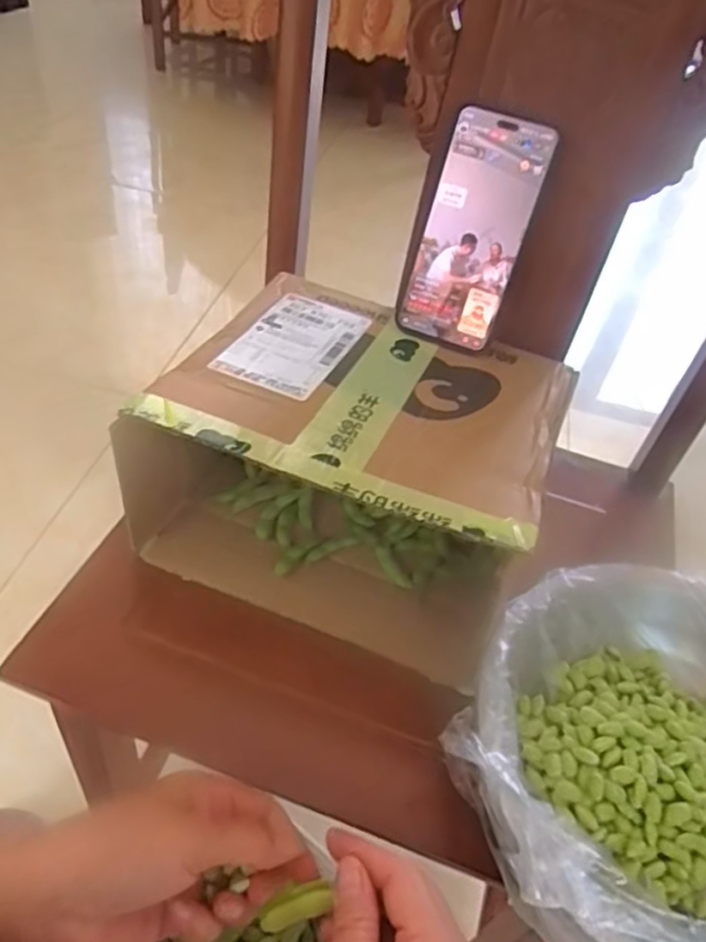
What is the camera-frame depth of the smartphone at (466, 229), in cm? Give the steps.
Edge pixels: (508, 114), (429, 339)
Actual size parallel to the image plane: about 17.2 cm
Apparent size = sqrt((508 - 429)^2 + (339 - 114)^2) = 238 px
Focal length: about 680 px
Distance from the camera = focal length * actual size / apparent size = 680 * 17.2 / 238 = 49.1 cm
